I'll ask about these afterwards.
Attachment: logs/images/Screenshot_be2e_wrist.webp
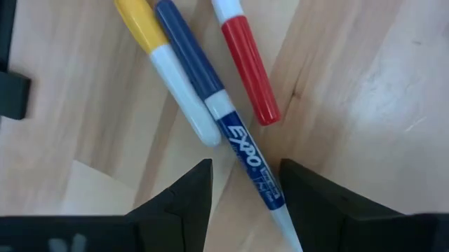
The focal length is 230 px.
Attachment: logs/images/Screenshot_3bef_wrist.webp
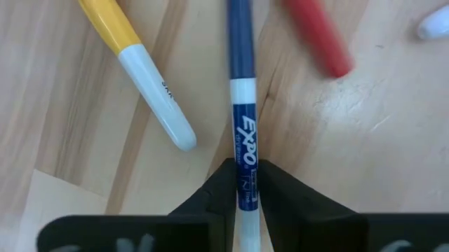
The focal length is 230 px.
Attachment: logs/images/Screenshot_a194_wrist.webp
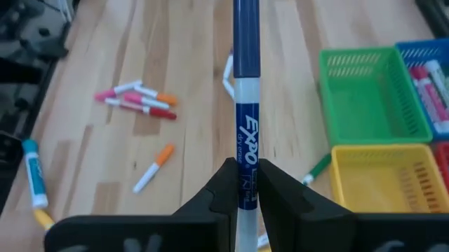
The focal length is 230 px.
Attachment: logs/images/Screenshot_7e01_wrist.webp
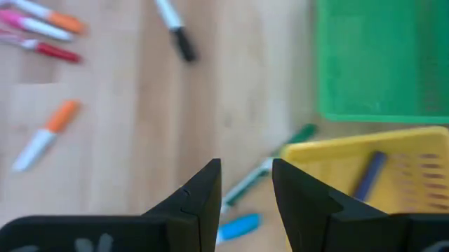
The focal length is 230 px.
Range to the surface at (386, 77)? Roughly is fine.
In this image, the depth of the surface at (386, 77) is roughly 209 mm.
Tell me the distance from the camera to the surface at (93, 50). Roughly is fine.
The camera sees the surface at (93, 50) at a depth of 240 mm.
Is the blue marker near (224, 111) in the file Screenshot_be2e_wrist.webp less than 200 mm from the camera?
yes
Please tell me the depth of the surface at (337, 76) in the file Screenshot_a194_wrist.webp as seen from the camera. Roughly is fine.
The z-distance from the camera to the surface at (337, 76) in the file Screenshot_a194_wrist.webp is 373 mm.
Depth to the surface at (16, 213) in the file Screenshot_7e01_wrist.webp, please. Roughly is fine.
The range from the camera to the surface at (16, 213) in the file Screenshot_7e01_wrist.webp is 225 mm.
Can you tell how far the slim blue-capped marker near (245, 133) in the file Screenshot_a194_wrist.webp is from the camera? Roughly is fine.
As far as I can tell, the slim blue-capped marker near (245, 133) in the file Screenshot_a194_wrist.webp is 92 mm from the camera.
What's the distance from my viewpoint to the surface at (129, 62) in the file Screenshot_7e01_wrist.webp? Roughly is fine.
The surface at (129, 62) in the file Screenshot_7e01_wrist.webp is at a depth of 235 mm.
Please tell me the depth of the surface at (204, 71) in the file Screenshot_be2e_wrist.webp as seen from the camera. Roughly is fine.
The camera depth at the surface at (204, 71) in the file Screenshot_be2e_wrist.webp is 96 mm.
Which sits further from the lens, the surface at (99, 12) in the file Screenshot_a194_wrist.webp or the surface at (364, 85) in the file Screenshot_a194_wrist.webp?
From the camera's viewpoint, the farther of the surface at (364, 85) in the file Screenshot_a194_wrist.webp and the surface at (99, 12) in the file Screenshot_a194_wrist.webp is the surface at (99, 12) in the file Screenshot_a194_wrist.webp.
